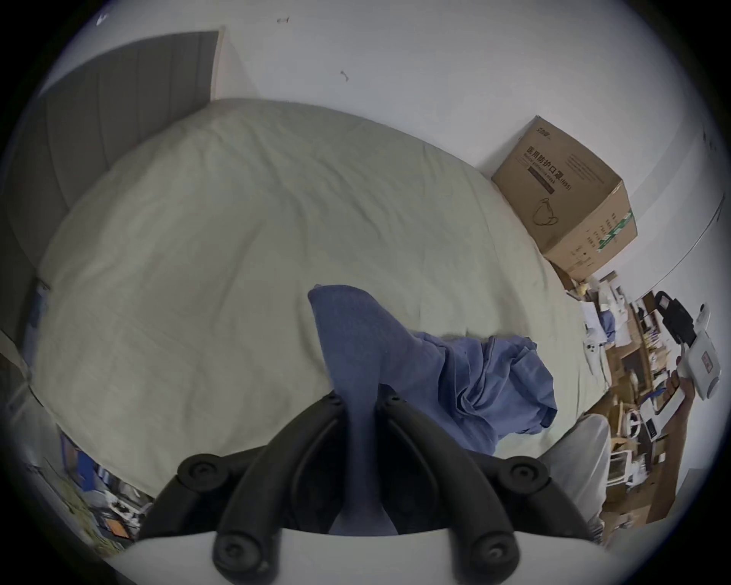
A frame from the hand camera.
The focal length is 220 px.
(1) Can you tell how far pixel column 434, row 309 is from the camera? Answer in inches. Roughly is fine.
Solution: About 12 inches from the camera.
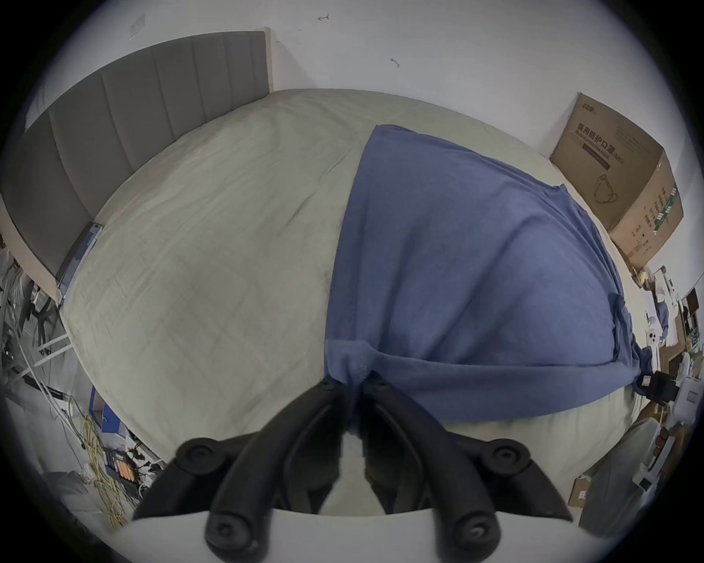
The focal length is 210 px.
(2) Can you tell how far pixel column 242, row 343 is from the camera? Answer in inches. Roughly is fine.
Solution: About 5 inches from the camera.
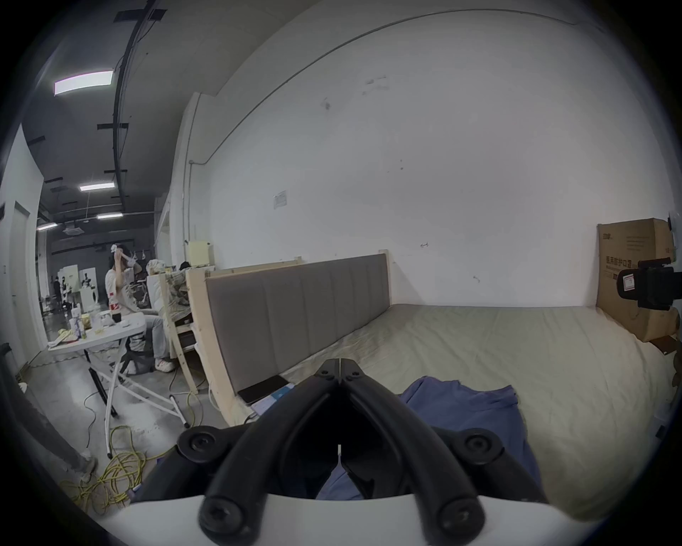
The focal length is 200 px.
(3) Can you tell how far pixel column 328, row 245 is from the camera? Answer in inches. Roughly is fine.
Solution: About 67 inches from the camera.
